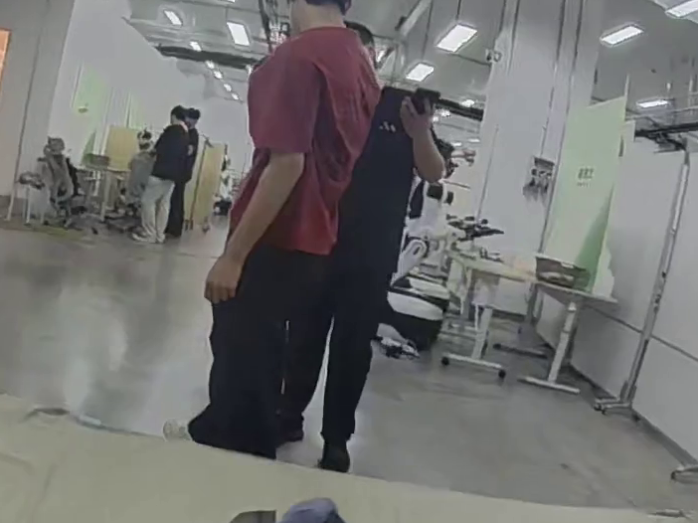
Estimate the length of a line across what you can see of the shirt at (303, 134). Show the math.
Actual size ~ 29.1 cm
Opposite edges: (250, 122), (361, 149)
Size in pixels = sqrt((361 - 250)**2 + (149 - 122)**2) = 114 px
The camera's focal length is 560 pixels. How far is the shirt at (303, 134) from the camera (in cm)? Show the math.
Depth = focal length * actual size / size in pixels = 560 * 29.1 / 114 = 142.9 cm
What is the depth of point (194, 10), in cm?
776.7
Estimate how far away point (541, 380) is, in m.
3.785
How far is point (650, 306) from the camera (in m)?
3.251
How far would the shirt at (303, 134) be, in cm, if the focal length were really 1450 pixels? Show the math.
Depth = focal length * actual size / size in pixels = 1450 * 29.1 / 114 = 370.1 cm
